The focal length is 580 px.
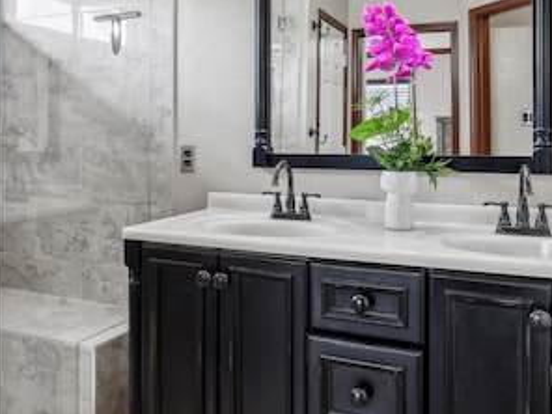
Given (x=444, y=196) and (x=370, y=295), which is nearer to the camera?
(x=370, y=295)

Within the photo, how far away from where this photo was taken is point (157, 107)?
243cm

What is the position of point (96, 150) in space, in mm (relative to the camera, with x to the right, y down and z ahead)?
(-778, -251, 2460)

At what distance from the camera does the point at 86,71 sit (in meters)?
2.43

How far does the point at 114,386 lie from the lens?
7.15 ft

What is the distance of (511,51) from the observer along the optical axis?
181 cm

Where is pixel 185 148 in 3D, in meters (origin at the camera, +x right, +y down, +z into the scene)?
(-0.38, -0.25, 2.39)

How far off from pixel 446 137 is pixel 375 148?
0.81 feet

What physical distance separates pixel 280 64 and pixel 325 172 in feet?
1.46

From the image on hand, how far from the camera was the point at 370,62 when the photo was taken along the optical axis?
1963 mm

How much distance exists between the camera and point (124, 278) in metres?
2.46

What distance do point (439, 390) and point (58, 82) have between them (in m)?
1.88

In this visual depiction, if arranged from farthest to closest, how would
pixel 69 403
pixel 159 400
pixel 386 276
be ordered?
1. pixel 69 403
2. pixel 159 400
3. pixel 386 276

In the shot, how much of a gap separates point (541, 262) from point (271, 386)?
0.76 metres

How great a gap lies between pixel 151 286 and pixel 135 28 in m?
1.23

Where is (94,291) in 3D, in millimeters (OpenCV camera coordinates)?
(-780, 353, 2507)

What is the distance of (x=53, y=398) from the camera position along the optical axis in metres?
2.14

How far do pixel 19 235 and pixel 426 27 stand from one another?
178 cm

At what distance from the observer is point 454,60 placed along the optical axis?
1.88 m

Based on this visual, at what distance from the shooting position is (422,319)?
1.43 metres

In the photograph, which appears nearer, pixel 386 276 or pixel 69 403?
pixel 386 276

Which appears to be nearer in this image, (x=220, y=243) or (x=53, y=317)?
(x=220, y=243)

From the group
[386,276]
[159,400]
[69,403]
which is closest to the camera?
[386,276]
